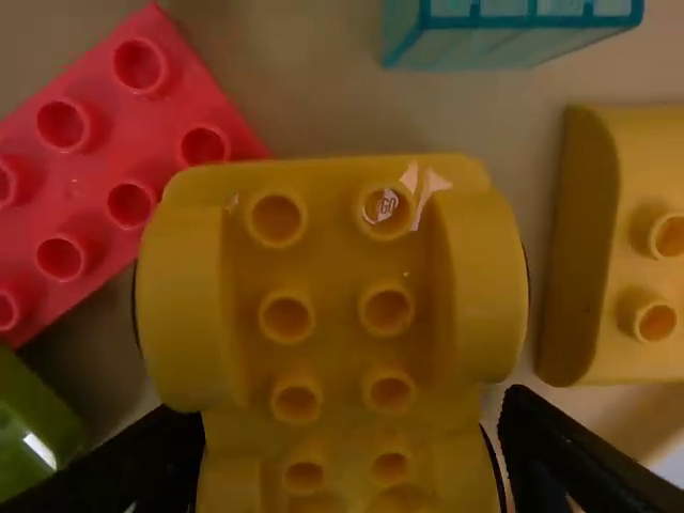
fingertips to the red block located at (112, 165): Left 0.04 meters, up 0.06 meters, forward 0.00 meters.
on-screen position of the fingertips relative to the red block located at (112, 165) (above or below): Below.
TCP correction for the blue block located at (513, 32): Right 0.02 meters, up 0.08 meters.
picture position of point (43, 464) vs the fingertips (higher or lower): Lower.
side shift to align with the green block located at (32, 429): Left 0.06 meters.
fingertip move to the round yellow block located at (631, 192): Right 0.05 meters, up 0.05 meters, forward 0.00 meters.
